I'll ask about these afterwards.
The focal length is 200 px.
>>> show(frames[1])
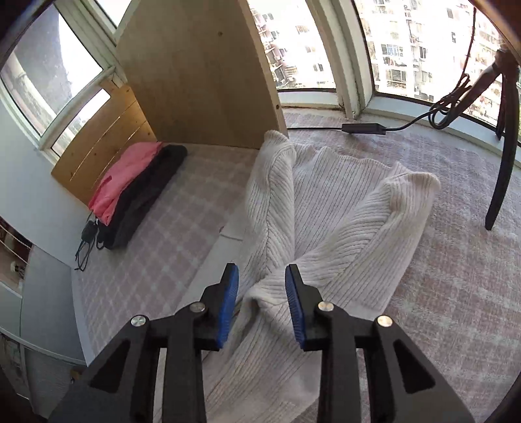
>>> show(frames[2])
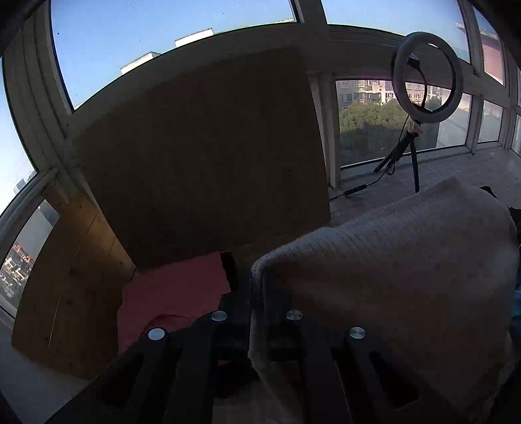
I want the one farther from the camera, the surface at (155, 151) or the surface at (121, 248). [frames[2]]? the surface at (121, 248)
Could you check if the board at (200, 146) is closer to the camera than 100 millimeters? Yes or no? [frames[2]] no
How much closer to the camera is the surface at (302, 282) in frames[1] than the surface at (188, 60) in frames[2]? 179 millimeters
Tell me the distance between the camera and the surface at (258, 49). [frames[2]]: around 282 millimeters
